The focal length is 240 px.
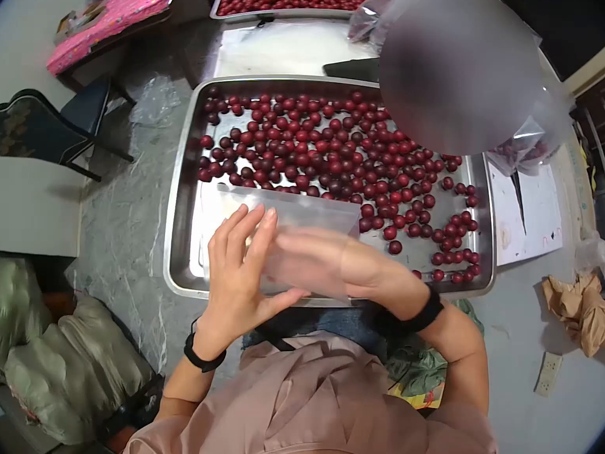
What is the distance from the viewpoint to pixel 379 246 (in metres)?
0.397

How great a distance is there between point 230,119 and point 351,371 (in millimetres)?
490

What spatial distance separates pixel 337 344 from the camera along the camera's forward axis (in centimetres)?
47.0

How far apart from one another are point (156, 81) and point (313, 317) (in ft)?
5.778

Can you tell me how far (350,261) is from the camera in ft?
0.684

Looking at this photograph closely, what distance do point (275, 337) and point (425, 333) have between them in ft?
1.095

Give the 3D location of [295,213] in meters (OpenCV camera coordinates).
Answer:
(-0.008, -0.014, 0.254)

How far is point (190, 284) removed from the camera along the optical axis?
346 millimetres

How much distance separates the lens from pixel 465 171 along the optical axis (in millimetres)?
423

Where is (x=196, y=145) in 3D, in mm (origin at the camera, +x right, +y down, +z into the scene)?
(-186, -143, 380)

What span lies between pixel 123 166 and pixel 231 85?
1342 mm

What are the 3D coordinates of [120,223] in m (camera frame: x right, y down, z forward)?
(-1.116, -0.016, 1.179)

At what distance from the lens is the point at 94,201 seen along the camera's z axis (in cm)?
119.2

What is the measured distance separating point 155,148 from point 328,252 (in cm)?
158.9

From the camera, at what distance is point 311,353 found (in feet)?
1.172

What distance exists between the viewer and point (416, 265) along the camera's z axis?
0.389 meters

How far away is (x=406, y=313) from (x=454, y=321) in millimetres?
74

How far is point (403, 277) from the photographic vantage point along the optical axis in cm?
22.6
